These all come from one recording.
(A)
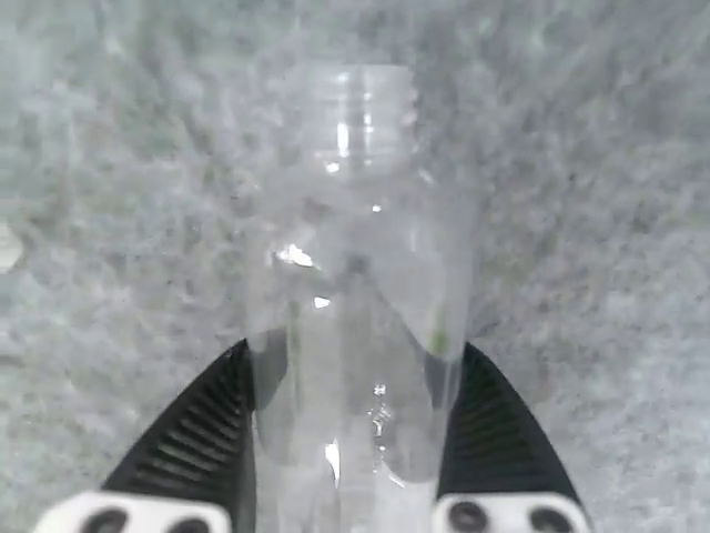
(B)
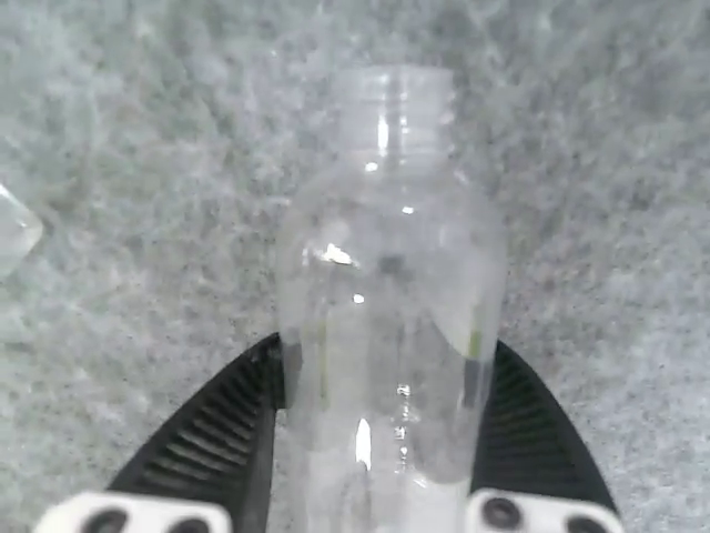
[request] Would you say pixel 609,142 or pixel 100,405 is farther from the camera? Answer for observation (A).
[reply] pixel 100,405
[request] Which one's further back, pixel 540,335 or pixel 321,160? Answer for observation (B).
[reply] pixel 540,335
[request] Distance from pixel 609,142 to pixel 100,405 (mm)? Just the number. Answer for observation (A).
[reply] 142
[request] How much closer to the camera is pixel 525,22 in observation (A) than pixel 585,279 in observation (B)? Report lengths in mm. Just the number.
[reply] 31
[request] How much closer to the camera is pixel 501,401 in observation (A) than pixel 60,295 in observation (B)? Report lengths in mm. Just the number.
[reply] 22
